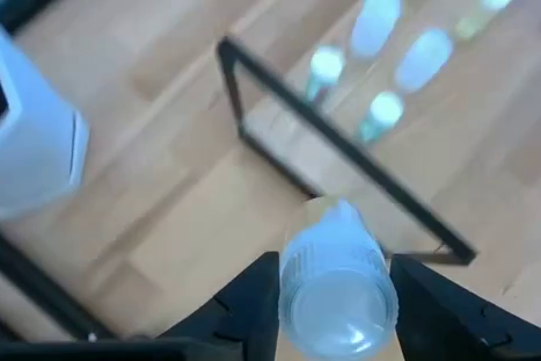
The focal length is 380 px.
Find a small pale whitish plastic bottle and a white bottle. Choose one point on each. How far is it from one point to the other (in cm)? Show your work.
Small pale whitish plastic bottle: pixel (377, 20), depth ≈ 32.3 cm
White bottle: pixel (429, 55), depth ≈ 32.2 cm
Difference across the image ≈ 5.4 cm
Depth difference = 32.3 - 32.2 = 0.1 cm
Distance = sqrt(difference across the image^2 + depth difference^2) = sqrt(5.4^2 + 0.1^2) = 5.4 cm
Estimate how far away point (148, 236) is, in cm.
37.5
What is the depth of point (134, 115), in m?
0.387
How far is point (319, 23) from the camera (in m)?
0.424
